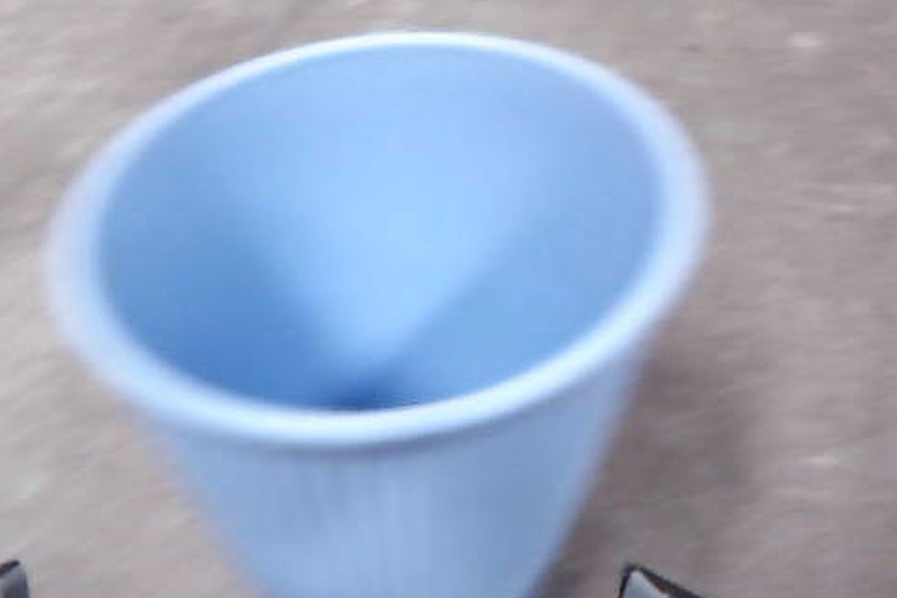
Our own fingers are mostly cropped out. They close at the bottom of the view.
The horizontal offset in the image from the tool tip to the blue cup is 1.0 cm to the right.
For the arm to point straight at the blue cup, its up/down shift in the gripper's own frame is 4.2 cm up.
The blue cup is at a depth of 16.0 cm.
